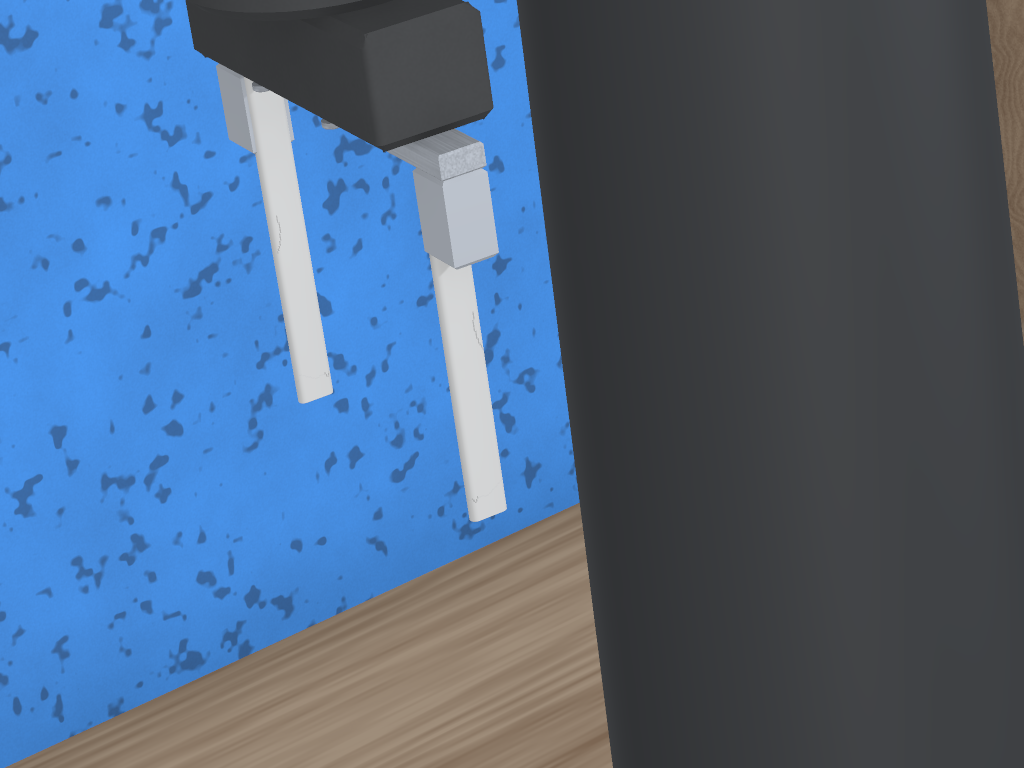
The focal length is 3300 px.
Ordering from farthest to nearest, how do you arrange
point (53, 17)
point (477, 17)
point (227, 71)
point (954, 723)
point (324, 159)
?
point (324, 159)
point (53, 17)
point (227, 71)
point (477, 17)
point (954, 723)

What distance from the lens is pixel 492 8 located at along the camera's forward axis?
1.05 metres

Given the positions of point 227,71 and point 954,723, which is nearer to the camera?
point 954,723

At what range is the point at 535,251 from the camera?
108.7 centimetres

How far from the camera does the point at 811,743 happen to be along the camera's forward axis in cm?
33.3

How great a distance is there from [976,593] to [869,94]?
52 mm

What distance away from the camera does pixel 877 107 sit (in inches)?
12.89

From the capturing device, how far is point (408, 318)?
1.06m

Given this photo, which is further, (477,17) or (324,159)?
(324,159)

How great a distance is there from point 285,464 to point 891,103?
71.7 centimetres

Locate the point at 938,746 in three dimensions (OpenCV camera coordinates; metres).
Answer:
(0.043, 0.037, 0.334)

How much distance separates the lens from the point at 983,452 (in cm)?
33.6

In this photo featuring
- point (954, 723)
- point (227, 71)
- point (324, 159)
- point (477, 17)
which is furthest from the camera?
point (324, 159)

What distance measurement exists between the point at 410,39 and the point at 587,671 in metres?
0.36

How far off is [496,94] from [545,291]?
74 mm

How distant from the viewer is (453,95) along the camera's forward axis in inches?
27.65

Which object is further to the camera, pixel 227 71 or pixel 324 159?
pixel 324 159

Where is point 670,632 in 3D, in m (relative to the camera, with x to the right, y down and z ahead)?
(0.016, 0.026, 0.339)

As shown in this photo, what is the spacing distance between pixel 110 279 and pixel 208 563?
4.08 inches

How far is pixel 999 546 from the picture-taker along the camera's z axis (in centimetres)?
33.7

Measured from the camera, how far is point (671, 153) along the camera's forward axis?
0.33 meters

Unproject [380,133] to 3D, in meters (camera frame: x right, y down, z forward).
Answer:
(-0.028, -0.053, 0.696)
